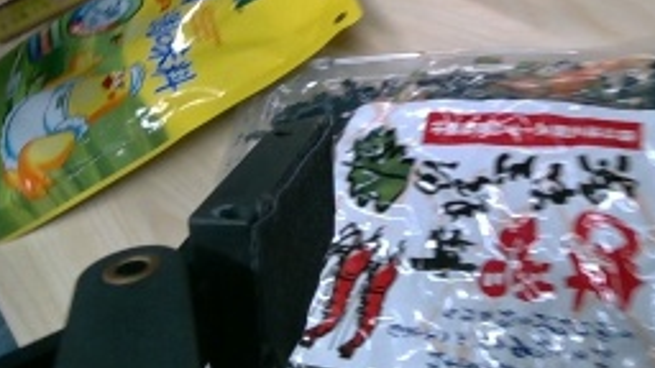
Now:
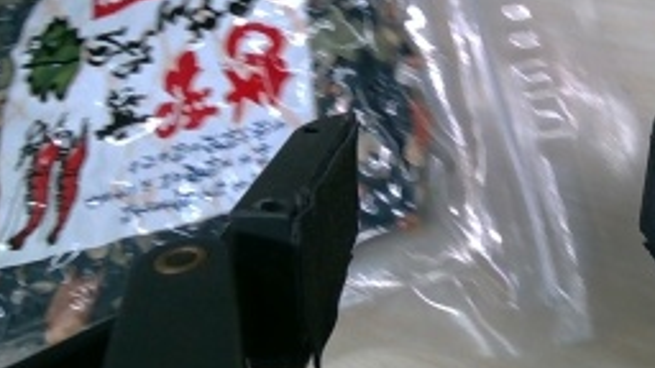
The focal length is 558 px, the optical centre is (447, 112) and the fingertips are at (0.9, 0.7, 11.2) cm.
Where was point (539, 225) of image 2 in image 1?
out of view
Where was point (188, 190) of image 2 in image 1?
[510, 363]
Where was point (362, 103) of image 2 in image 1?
out of view
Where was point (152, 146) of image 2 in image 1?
[475, 301]
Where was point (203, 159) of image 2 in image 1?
[533, 337]
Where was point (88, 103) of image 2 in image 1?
[408, 226]
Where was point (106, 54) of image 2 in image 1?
[434, 184]
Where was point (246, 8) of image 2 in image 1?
[599, 196]
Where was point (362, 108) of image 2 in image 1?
out of view
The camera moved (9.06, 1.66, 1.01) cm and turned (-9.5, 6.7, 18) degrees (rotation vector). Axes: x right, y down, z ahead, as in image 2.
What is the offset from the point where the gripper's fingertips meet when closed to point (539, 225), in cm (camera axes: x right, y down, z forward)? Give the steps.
Same point in image 1: out of view, so can't triangulate
Depth by eye ≈ 14.1 cm
Right of the camera = (x − centre x) × depth / focal length = (539 − 447) × 14.1 / 558 = 2.3 cm
Down from the camera = (y − centre y) × depth / focal length = (225 − 112) × 14.1 / 558 = 2.9 cm
Offset = (right, down, depth) − fingertips = (2.3, 2.9, 14.1) − (0.9, 0.7, 11.2) = (1.4, 2.2, 2.9) cm
Between the fingers? no
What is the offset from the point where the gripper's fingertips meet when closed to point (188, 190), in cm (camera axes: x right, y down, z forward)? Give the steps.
Same point in image 1: (510, 363)
Lens distortion: small
Corrected for the turn = (510, 363) rotated by (9.5, -6.7, -18) degrees = (499, 238)
Disparity in x = 499 − 188 = 311 px
Pixels from centre = 499 − 447 = 52 px
Depth = (focal length × move right − pixels from centre × move ahead) / disparity = (558 × 9.06 − 52 × 1.01) / 311 = (5055.48 − 52.52) / 311 = 5002.96 / 311 = 16.1 cm
Right of the camera = (x − centre x) × depth / focal length = (188 − 447) × 16.1 / 558 = -7.5 cm
Down from the camera = (y − centre y) × depth / focal length = (190 − 112) × 16.1 / 558 = 2.3 cm
Offset = (right, down, depth) − fingertips = (-7.5, 2.3, 16.1) − (0.9, 0.7, 11.2) = (-8.4, 1.6, 4.9) cm
Between the fingers? no
